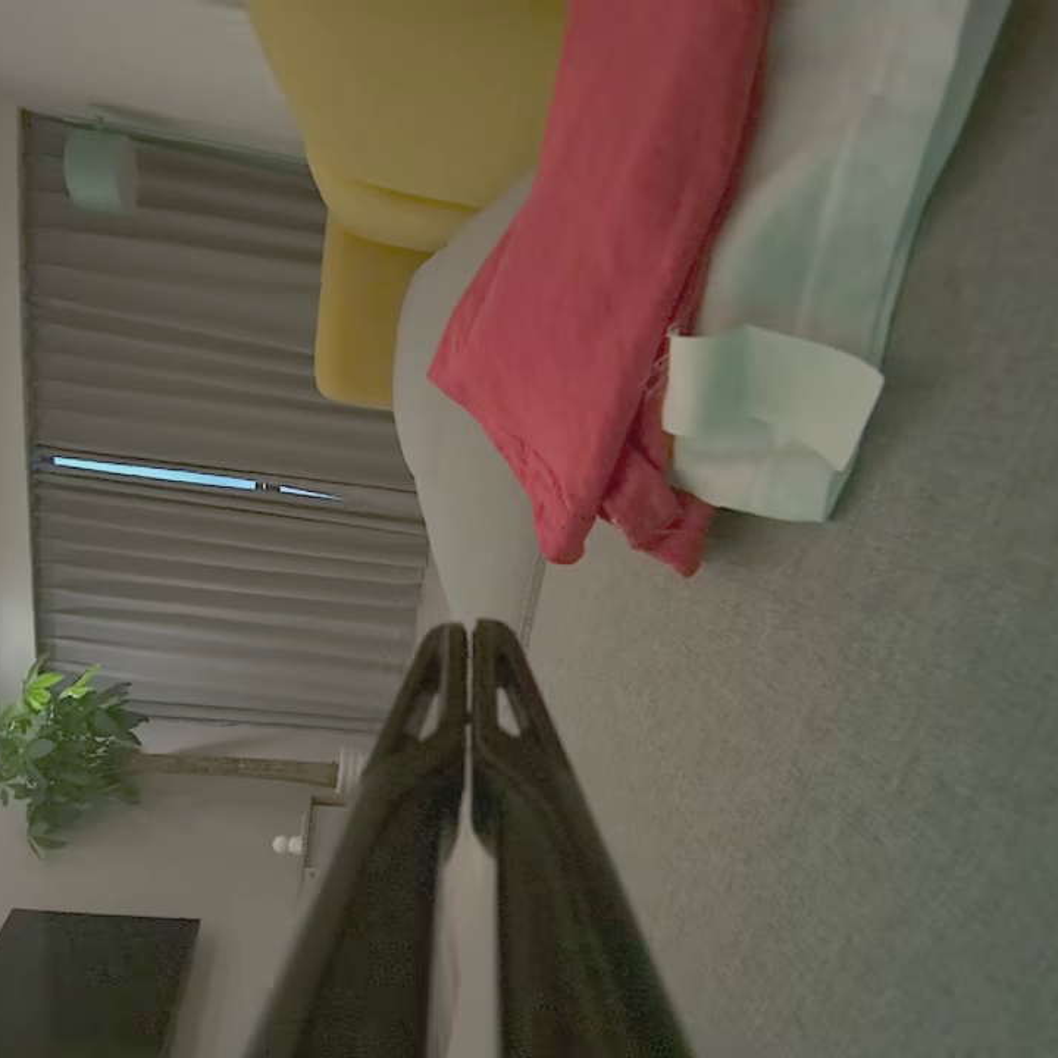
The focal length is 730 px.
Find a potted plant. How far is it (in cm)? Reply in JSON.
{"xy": [59, 739], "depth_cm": 327.0}
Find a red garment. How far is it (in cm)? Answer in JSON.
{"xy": [575, 306], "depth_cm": 20.7}
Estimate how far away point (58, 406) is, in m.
3.518
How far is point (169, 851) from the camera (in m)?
3.255
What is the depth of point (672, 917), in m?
0.222
